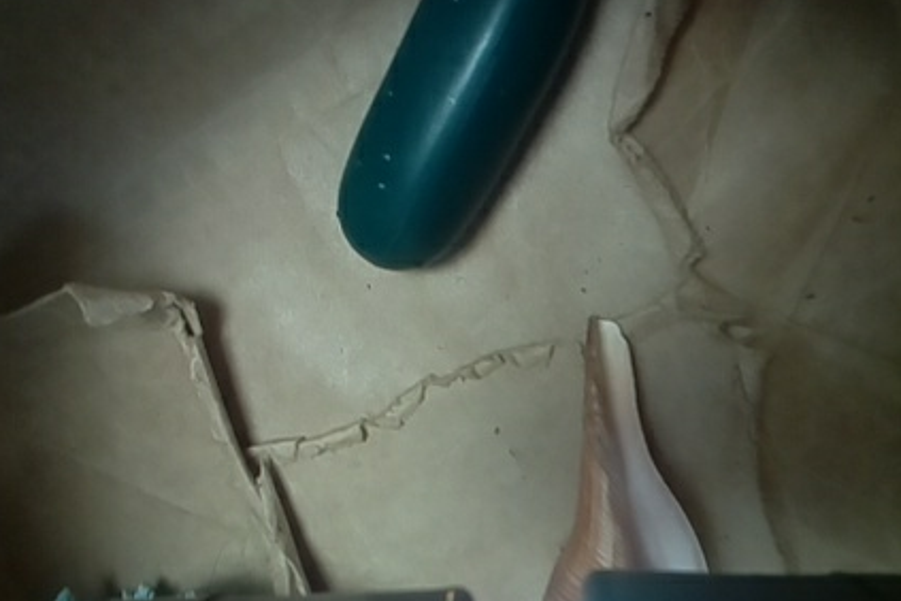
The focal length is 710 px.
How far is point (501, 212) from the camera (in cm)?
14.0
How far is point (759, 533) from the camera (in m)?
0.147
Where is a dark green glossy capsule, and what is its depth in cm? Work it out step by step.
Location: (495, 28)
Edges: (402, 39), (539, 108)
Apparent size = sqrt((539 - 402)^2 + (108 - 39)^2) = 153 px
True size: about 2.6 cm
Depth = focal length * true size / apparent size = 710 * 2.6 / 153 = 12.1 cm
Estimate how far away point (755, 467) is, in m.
0.144
